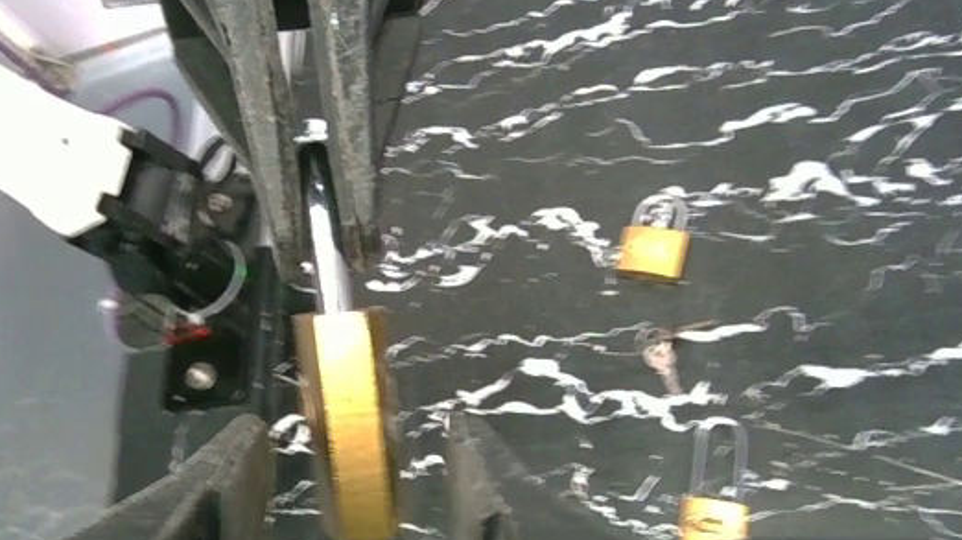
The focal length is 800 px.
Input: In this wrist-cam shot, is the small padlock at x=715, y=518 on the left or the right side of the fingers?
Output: right
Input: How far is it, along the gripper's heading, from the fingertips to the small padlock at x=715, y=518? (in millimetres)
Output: 111
